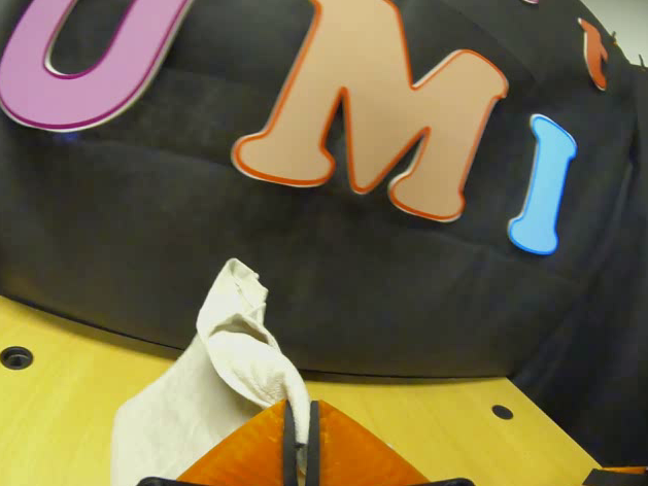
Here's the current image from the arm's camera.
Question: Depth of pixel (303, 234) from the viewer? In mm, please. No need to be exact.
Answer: Maybe 372 millimeters.

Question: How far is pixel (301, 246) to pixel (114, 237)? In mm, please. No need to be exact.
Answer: About 222 millimeters.

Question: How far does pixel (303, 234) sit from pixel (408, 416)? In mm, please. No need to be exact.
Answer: It comes to 367 millimeters.

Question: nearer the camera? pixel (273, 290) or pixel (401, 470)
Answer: Pretty sure it's pixel (401, 470).

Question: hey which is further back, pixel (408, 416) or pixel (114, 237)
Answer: Pixel (408, 416) is more distant.

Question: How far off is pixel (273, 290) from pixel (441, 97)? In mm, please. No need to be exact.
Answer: Straight line: 334 millimeters.

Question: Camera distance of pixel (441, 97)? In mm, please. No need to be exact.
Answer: About 335 millimeters from the camera.

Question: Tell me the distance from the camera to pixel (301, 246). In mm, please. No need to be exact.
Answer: Roughly 378 millimeters.

